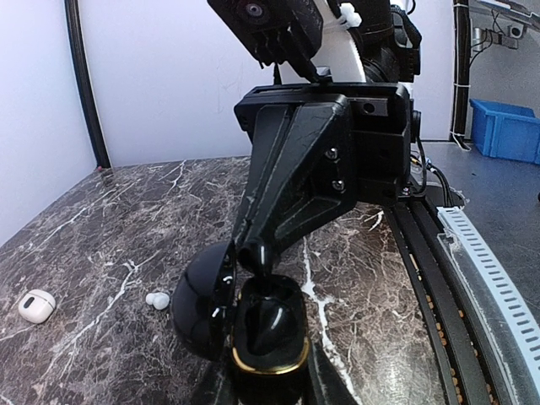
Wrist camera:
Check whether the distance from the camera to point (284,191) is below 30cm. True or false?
True
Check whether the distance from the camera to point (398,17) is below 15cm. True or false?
False
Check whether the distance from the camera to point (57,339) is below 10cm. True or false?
False
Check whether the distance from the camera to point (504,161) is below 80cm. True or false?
True
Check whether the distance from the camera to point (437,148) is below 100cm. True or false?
True
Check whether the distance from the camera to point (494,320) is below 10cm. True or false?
False
